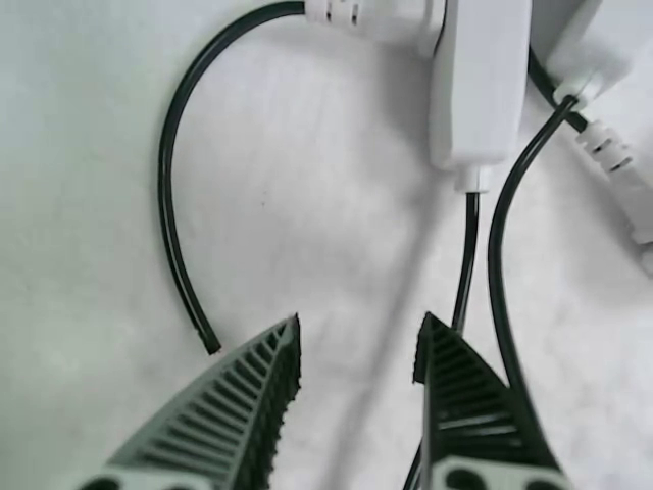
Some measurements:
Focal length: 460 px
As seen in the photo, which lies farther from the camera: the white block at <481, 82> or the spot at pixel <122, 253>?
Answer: The spot at pixel <122, 253>
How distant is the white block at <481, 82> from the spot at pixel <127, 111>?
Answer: About 11.1cm
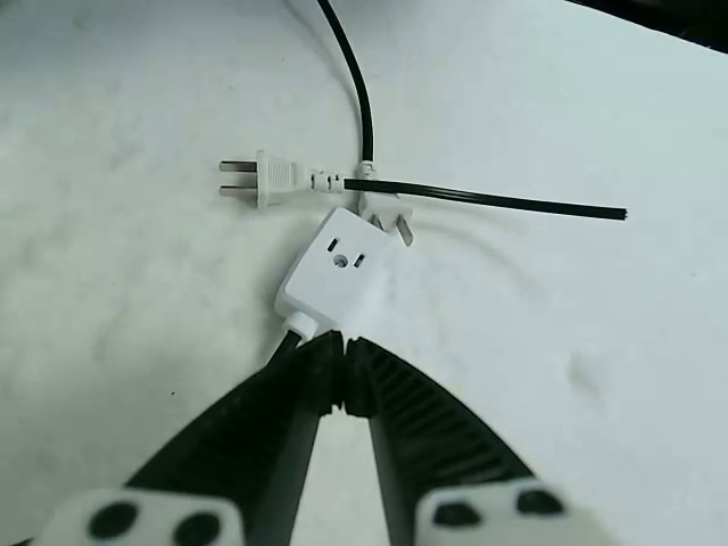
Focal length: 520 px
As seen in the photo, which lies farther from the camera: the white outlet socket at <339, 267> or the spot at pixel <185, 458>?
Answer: The white outlet socket at <339, 267>
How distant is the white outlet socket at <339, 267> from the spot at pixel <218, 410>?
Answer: About 11.7cm
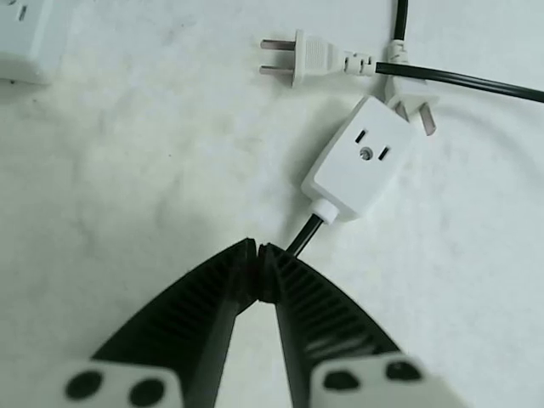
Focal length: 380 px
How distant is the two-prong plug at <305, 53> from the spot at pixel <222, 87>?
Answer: About 4.1cm
